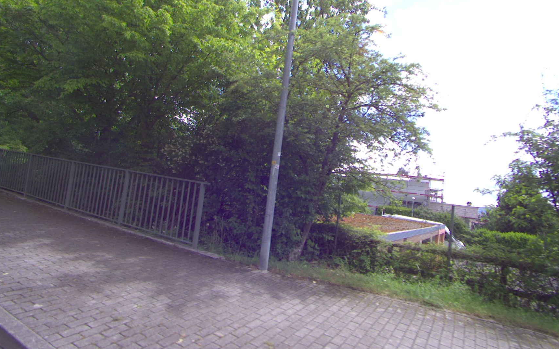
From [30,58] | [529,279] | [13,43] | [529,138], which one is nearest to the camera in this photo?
[529,279]

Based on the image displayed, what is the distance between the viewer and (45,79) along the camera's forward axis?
6.53m

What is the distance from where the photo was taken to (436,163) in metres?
5.22

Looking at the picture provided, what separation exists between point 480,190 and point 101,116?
361 inches

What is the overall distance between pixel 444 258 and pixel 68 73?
867cm

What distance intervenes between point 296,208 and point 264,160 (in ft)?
5.83

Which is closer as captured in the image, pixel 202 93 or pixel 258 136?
pixel 258 136

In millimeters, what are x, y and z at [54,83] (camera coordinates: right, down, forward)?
(-4521, -1765, 6618)

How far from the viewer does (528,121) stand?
5464 mm

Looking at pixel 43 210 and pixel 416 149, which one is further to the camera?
pixel 43 210

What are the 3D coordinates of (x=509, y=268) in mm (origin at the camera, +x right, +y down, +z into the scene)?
(3832, 1507, 5224)

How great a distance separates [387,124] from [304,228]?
257 centimetres

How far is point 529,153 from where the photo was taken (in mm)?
4917

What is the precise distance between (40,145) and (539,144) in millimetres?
12169

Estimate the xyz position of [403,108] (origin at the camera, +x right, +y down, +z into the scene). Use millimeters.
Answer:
(2099, -1077, 5367)

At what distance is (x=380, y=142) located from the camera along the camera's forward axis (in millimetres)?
6037

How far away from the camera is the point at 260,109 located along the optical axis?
5.69 meters

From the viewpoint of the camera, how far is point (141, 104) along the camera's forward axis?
7696 mm

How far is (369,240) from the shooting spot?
266 inches

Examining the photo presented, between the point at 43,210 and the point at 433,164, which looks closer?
the point at 433,164

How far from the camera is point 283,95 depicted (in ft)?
15.9

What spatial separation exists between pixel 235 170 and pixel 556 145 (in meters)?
5.49

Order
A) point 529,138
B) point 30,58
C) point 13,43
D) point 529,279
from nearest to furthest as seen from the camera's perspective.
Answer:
point 529,279, point 529,138, point 13,43, point 30,58
